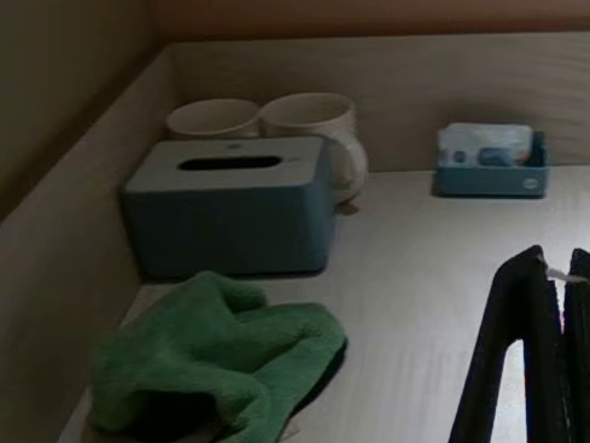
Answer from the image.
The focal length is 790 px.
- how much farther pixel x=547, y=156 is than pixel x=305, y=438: 32 cm
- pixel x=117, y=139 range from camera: 71 cm
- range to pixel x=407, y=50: 82 cm
